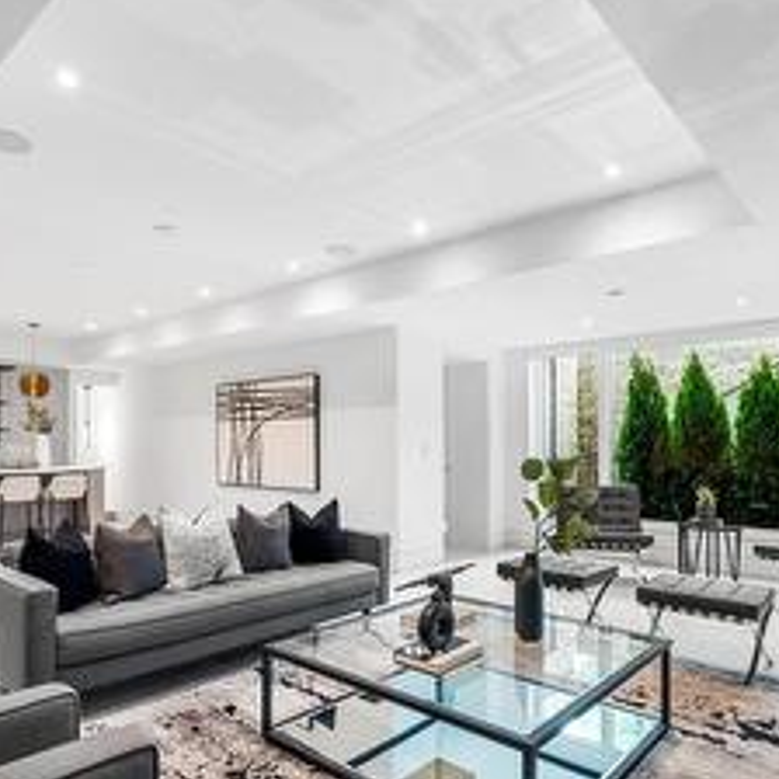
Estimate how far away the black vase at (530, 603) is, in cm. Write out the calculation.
Opposite edges: (528, 551), (528, 643)
True size: about 40.9 cm
Apparent size = 643 - 551 = 92 px
Focal length: about 660 px
Depth = focal length * true size / apparent size = 660 * 40.9 / 92 = 293.4 cm
